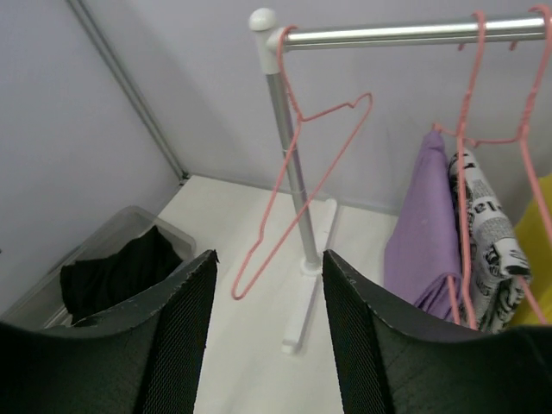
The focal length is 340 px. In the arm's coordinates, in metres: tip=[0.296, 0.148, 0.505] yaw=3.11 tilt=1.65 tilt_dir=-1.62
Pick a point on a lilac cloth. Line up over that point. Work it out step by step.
Lilac cloth: pixel (423, 254)
Where the gripper would land: below the image
Gap right in the image ≈ 0.125 m
Gap up in the image ≈ 0.151 m
Image right, in the arm's axes = (cos(yaw), sin(yaw)) = (cos(3.11), sin(3.11)) = (-1.000, 0.032)
Image up, in the arm's axes = (-sin(yaw), cos(yaw)) = (-0.032, -1.000)
Move = gap right · image right + gap up · image up = 0.125 · (-1.000, 0.032) + 0.151 · (-0.032, -1.000) = (-0.130, -0.147) m
New position = tip + move = (0.296, 0.148) + (-0.130, -0.147) = (0.166, 0.001) m
Distance to move = √((-0.130)² + (-0.147)²) = 0.196 m
Lined up before moving (within 0.02 m)? 0.196 ≥ 0.02, so no
